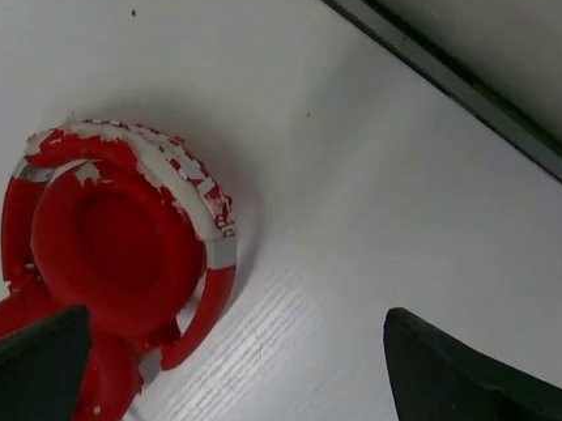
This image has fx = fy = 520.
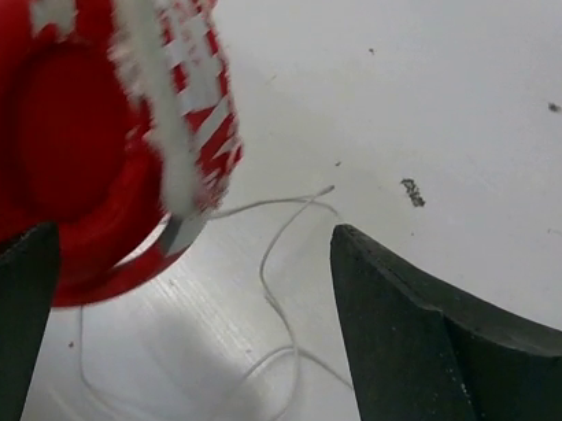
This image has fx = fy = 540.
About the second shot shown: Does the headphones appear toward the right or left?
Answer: left
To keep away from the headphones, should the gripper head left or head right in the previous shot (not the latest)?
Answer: right
